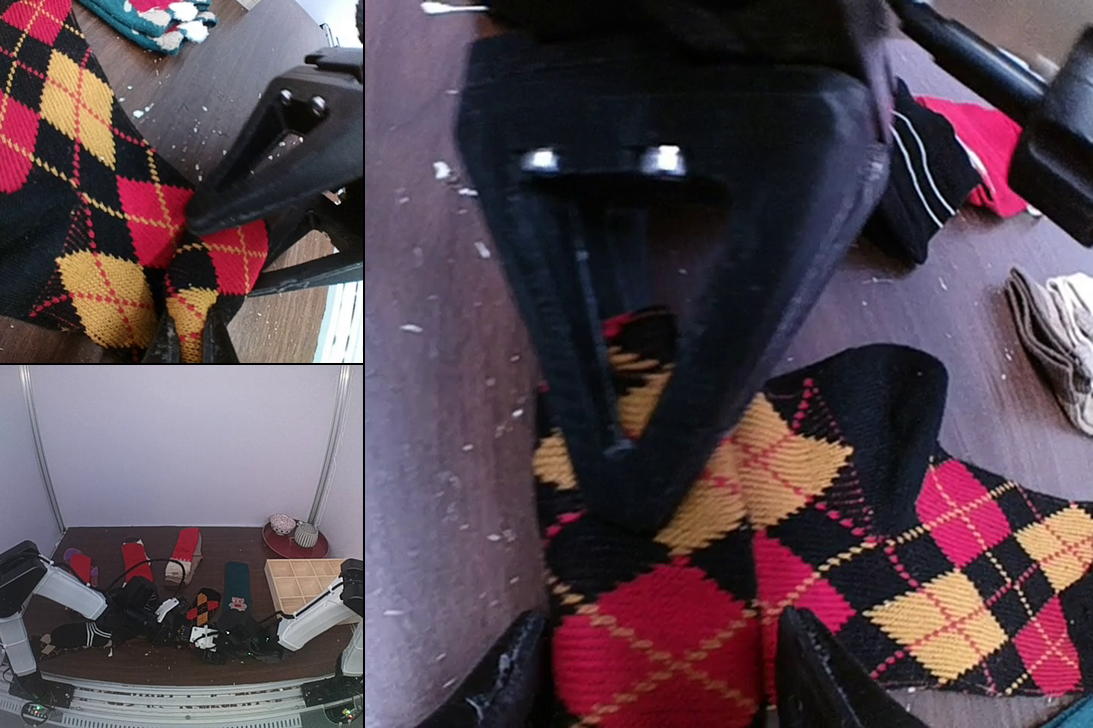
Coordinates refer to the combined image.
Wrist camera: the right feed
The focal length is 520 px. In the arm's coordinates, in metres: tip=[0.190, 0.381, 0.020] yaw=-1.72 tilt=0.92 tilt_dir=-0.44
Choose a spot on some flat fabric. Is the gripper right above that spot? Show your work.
Flat fabric: at (666, 638)
Where the gripper would land: (665, 637)
Offset right in the picture ~ -0.005 m
Offset up in the picture ~ 0.001 m
Picture right, in the arm's axes = (cos(yaw), sin(yaw)) = (cos(-1.72), sin(-1.72)) = (-0.149, -0.989)
Picture up, in the arm's axes = (-sin(yaw), cos(yaw)) = (0.989, -0.149)
Move = offset right * picture right + offset up * picture up = -0.005 * (-0.149, -0.989) + 0.001 * (0.989, -0.149) = (0.002, 0.005) m
Goal = tip + move = (0.190, 0.381) + (0.002, 0.005) = (0.192, 0.386) m
Distance to move = sqrt(0.002**2 + 0.005**2) = 0.005 m
Lined up (within 0.02 m)? 0.005 < 0.02, so yes
